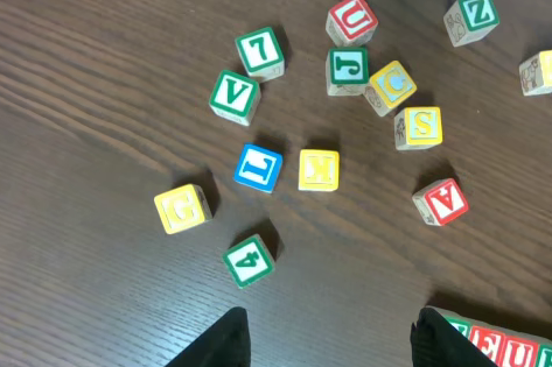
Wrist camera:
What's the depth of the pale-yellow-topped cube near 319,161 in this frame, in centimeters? 29.3 cm.
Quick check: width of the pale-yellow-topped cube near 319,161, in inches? Something like 1.1 in.
